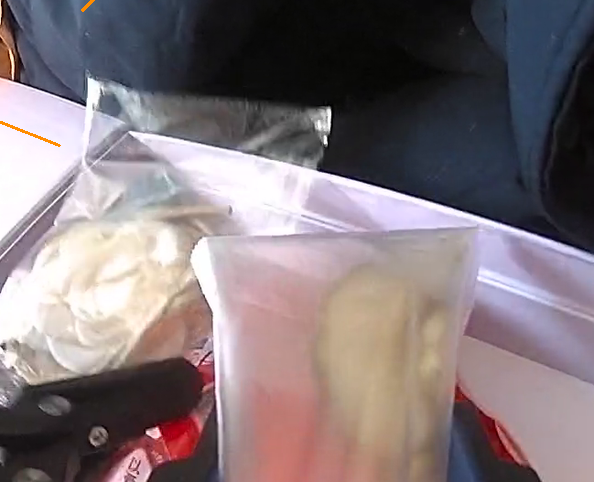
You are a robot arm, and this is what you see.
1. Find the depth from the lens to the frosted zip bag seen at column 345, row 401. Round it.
In camera coordinates, the frosted zip bag seen at column 345, row 401 has a depth of 11 centimeters.
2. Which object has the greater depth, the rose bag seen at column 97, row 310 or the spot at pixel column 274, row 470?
Measured from the camera, the farther of the rose bag seen at column 97, row 310 and the spot at pixel column 274, row 470 is the rose bag seen at column 97, row 310.
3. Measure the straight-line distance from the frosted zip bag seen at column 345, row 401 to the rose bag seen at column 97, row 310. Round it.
The vector from the frosted zip bag seen at column 345, row 401 to the rose bag seen at column 97, row 310 has a length of 8 centimeters.
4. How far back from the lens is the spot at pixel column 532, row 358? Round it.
The spot at pixel column 532, row 358 is at a depth of 17 centimeters.
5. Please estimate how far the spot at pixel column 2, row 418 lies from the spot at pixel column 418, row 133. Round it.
The 3D distance between the spot at pixel column 2, row 418 and the spot at pixel column 418, row 133 comes to 15 centimeters.
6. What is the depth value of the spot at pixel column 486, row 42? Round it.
Seen from the camera, the spot at pixel column 486, row 42 lies at a depth of 17 centimeters.
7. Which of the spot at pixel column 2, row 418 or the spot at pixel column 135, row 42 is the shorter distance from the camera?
The nearer to the camera, of the spot at pixel column 2, row 418 and the spot at pixel column 135, row 42, is the spot at pixel column 2, row 418.
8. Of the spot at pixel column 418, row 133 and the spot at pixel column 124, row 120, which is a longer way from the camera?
Of the spot at pixel column 418, row 133 and the spot at pixel column 124, row 120, the one with the larger depth is the spot at pixel column 124, row 120.
